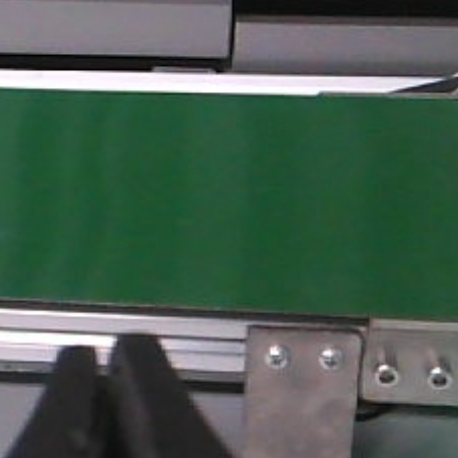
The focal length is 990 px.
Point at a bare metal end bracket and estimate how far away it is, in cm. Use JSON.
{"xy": [301, 370], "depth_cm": 30.0}
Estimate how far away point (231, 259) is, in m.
0.321
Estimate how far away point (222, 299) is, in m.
0.303
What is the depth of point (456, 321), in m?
0.291
